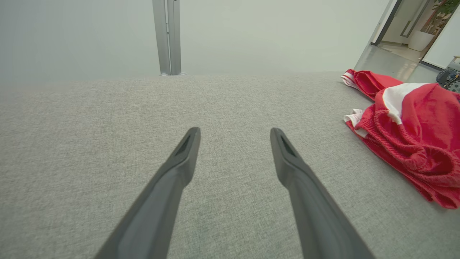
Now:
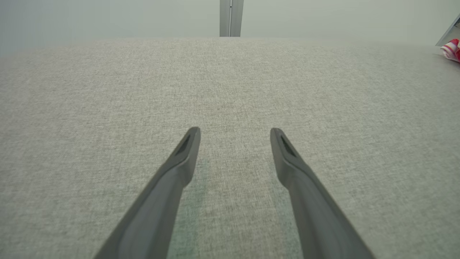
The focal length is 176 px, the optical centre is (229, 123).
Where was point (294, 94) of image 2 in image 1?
hidden
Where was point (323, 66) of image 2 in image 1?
[228, 107]
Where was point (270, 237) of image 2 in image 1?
out of view
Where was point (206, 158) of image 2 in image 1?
[81, 221]
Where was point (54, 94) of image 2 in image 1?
out of view
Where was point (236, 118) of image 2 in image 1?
[124, 173]
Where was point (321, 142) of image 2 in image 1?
[201, 188]
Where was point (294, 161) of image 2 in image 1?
on the gripper
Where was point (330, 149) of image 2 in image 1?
[207, 194]
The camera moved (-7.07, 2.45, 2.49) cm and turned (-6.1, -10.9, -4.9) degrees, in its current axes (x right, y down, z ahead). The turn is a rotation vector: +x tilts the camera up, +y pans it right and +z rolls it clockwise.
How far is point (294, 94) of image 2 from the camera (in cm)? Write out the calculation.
In image 1: hidden, so can't triangulate
Depth ≈ 17.6 cm
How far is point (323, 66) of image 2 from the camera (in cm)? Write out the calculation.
In image 1: (228, 107)
Lens distortion: small
Without the rotation = (228, 107) rotated by (6.1, 10.9, 4.9) degrees = (264, 89)
Parallax in x = 264 − 323 = -59 px
Pixels from centre = 264 − 229 = 35 px
Depth = (focal length × move right − pixels from centre × move ahead) / parallax = (176 × (-7.07) − 35 × 2.49) / (-59) = (-1244.32 − 87.15) / (-59) = -1331.47 / (-59) = 22.6 cm
